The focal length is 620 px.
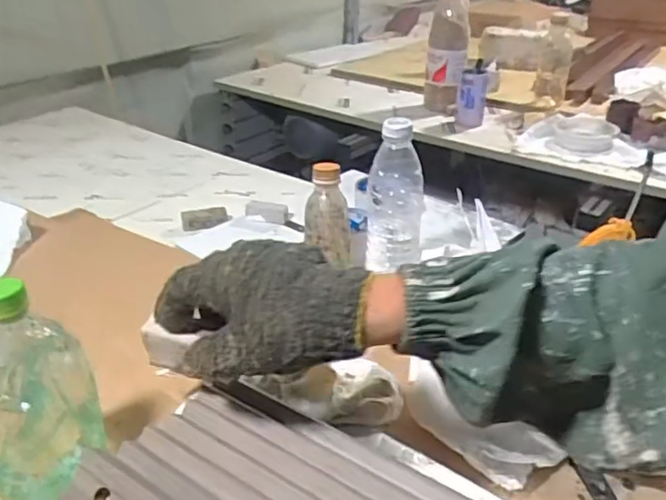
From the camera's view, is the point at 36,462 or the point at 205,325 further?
the point at 36,462

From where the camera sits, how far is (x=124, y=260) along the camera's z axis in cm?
84.5

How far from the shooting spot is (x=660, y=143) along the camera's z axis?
50.26 inches

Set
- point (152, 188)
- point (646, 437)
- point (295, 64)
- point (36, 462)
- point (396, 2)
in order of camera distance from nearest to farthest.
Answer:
point (646, 437) → point (36, 462) → point (152, 188) → point (295, 64) → point (396, 2)

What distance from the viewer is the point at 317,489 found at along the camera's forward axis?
1.220ft

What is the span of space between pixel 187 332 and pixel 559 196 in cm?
156.3

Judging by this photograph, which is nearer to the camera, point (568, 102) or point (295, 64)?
point (568, 102)

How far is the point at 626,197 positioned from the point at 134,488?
1.14m

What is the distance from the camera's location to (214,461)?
15.43 inches

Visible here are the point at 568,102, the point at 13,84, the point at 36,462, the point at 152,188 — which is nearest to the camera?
the point at 36,462

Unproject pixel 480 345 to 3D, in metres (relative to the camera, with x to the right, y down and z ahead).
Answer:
(0.083, 0.054, 0.349)

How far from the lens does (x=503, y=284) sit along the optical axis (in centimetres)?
34.9

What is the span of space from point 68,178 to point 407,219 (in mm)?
706

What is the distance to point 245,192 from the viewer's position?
107.4cm

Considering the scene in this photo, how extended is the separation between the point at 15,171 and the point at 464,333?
3.466ft

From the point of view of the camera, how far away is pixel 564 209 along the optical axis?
66.72 inches

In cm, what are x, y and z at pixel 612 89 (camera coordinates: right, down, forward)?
(69.6, -40.0, 154.6)

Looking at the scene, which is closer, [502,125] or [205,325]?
[205,325]

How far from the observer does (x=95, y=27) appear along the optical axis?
1626 millimetres

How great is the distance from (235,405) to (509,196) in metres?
1.55

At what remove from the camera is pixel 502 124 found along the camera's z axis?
1445 millimetres

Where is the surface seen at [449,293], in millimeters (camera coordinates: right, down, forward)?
(66, 25, 351)

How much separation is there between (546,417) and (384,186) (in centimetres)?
34.5
